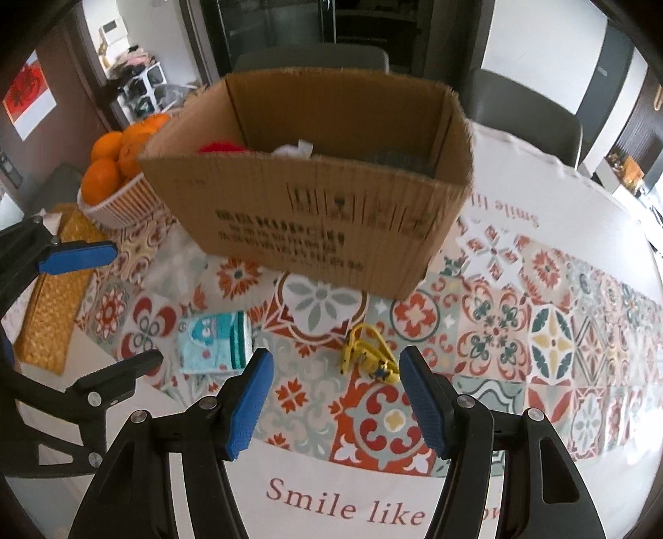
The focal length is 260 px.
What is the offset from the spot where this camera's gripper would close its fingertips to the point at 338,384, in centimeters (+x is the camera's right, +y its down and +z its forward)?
(0.1, 4.9, 8.2)

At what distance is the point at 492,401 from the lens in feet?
0.637

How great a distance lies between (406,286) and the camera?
0.667 feet

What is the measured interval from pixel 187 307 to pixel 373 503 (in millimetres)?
271

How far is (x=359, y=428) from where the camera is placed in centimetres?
19.4

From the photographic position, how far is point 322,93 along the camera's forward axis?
0.647 feet

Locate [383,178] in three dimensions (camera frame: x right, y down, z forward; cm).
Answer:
(2.3, -5.0, 11.1)

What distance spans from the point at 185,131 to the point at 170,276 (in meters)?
0.169

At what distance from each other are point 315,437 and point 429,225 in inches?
7.37

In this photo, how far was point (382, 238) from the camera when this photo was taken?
15.4 centimetres

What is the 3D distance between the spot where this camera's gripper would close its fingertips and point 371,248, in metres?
0.076

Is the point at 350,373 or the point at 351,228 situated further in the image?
the point at 350,373

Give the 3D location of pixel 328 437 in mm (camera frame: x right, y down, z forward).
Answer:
(-6, 130, 191)

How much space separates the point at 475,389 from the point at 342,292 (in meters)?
0.161

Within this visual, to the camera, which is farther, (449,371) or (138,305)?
(138,305)

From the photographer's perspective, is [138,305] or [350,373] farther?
[138,305]

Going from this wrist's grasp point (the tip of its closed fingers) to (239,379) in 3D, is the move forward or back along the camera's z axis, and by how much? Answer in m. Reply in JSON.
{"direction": "back", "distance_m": 0.039}

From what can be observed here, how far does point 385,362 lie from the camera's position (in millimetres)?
195

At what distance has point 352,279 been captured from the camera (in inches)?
8.78

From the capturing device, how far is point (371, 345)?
0.214 m

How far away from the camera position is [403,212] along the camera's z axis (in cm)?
12.6

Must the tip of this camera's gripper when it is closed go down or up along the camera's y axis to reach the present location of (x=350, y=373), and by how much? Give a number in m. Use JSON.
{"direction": "down", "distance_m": 0.040}

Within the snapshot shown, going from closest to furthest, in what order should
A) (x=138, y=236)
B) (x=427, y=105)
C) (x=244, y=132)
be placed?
(x=427, y=105) < (x=244, y=132) < (x=138, y=236)

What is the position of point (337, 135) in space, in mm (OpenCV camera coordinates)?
(2, -161, 240)

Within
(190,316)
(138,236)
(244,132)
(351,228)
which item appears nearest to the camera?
(351,228)

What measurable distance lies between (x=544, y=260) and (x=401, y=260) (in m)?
0.249

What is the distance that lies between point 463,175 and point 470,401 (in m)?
0.106
